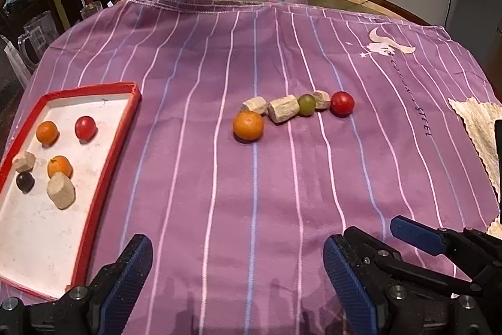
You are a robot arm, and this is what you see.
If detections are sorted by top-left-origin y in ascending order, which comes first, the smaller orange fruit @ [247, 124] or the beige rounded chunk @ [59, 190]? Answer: the smaller orange fruit
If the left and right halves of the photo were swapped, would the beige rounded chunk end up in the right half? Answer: yes
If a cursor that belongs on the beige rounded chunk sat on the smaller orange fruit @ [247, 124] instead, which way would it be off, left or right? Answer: right
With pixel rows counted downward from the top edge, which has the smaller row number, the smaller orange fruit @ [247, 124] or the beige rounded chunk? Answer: the smaller orange fruit
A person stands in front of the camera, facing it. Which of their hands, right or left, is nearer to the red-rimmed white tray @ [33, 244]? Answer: right
